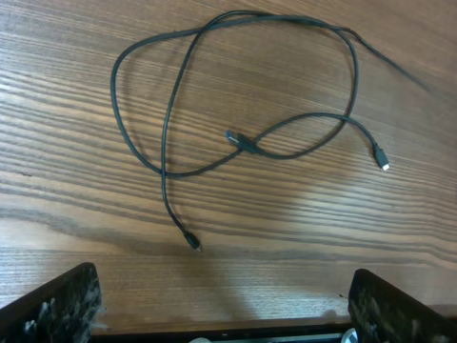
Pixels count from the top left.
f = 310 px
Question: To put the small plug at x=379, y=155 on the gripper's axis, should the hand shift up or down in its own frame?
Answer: It's down.

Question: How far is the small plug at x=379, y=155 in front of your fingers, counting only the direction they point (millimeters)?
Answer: About 292 millimeters along the axis.

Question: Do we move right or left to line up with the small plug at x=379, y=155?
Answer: Going by the photo, right.

